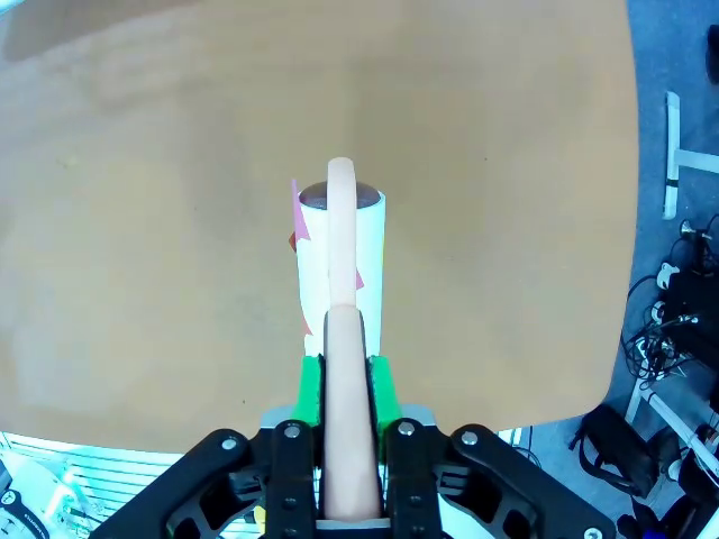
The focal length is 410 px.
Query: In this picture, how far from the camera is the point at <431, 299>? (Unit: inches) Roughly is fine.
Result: 15 inches
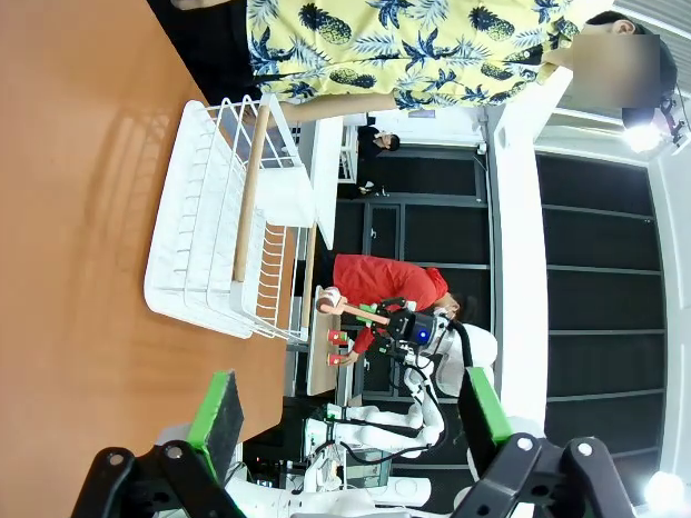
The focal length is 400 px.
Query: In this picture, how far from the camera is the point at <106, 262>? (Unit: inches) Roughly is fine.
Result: 15 inches
